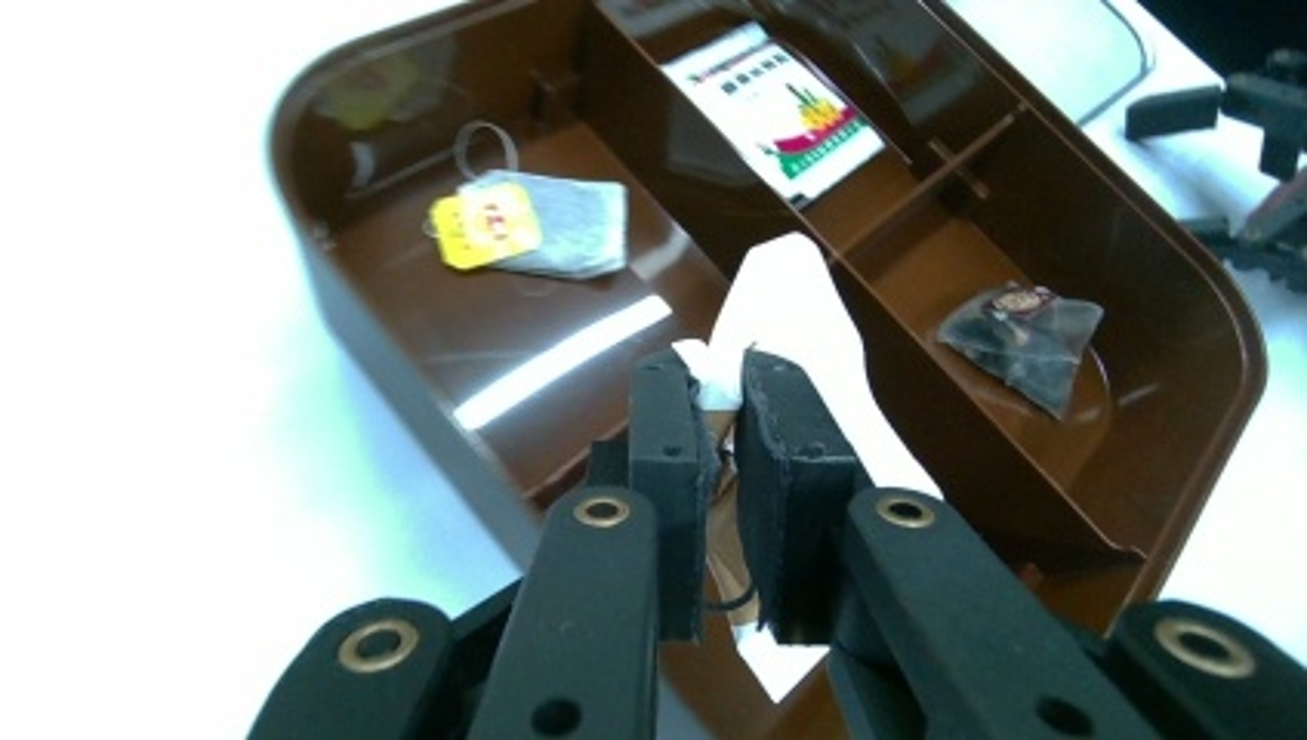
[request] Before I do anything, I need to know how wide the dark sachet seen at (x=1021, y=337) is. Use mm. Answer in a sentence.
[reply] I'd put it at 48mm.
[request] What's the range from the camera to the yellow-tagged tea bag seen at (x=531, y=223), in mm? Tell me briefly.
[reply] Close to 229mm.
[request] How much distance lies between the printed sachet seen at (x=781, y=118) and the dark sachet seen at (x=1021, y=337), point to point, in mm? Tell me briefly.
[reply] roughly 131mm
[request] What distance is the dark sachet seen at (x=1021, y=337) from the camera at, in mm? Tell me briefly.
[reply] Somewhere near 252mm.
